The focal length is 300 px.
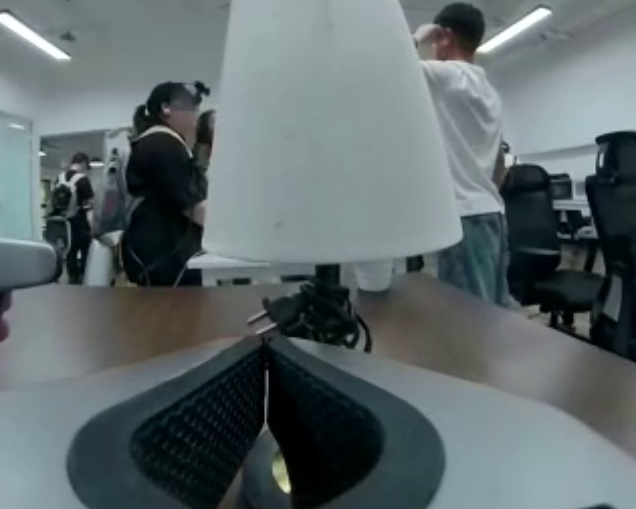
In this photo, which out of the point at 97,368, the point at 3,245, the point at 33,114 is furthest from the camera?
the point at 33,114

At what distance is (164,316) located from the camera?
0.621m

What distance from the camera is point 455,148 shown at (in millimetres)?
1020

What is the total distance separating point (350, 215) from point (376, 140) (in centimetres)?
3.5

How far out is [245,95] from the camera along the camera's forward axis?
12.9 cm

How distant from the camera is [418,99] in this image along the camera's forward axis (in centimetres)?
14.0

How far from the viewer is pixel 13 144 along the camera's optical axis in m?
2.872

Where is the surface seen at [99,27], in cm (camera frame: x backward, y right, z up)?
(-272.4, -294.3, 296.1)

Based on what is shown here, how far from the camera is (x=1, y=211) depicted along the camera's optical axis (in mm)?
2869

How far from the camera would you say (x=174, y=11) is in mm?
2814

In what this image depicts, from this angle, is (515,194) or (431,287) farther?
(515,194)

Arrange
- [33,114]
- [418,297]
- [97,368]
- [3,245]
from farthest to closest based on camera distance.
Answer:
[33,114], [418,297], [97,368], [3,245]

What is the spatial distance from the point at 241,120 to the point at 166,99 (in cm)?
128.6

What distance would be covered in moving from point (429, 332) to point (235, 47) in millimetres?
536

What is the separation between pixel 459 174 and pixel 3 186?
5.144 metres

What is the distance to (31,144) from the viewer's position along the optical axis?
325.7 centimetres

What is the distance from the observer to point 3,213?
9.533 feet

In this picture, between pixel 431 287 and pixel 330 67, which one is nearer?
pixel 330 67

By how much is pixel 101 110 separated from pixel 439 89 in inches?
179.01

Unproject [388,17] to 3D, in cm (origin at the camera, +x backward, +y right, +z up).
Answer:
(-12.7, 4.1, 12.0)

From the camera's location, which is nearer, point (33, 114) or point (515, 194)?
point (515, 194)

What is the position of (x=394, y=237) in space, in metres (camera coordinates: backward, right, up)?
(-0.132, 0.033, 0.007)

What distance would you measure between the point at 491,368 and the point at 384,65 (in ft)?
1.439
